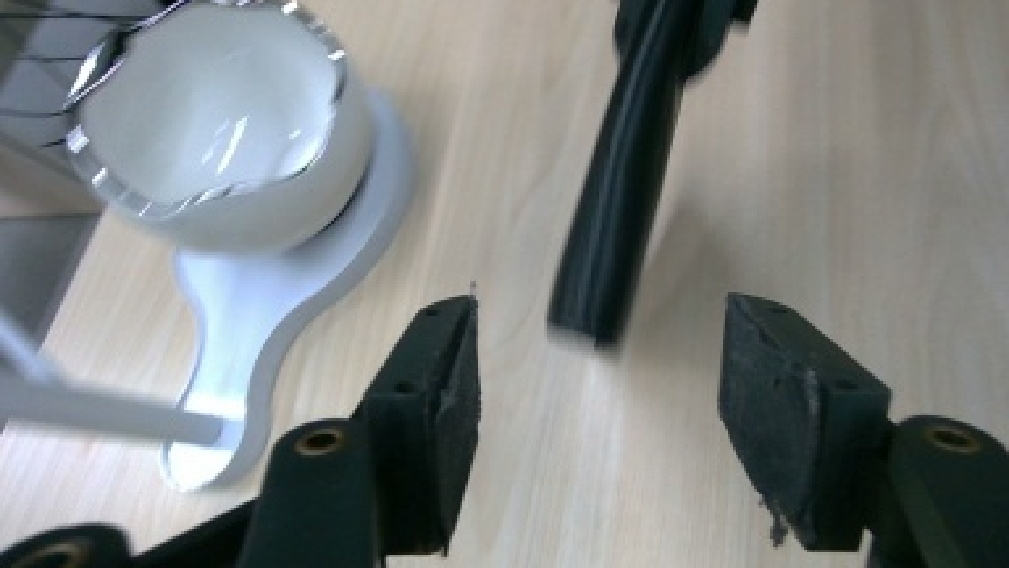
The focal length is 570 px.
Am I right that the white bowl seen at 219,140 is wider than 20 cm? no
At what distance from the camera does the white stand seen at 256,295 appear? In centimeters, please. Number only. 31.5
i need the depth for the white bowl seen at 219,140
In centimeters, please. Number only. 31.7
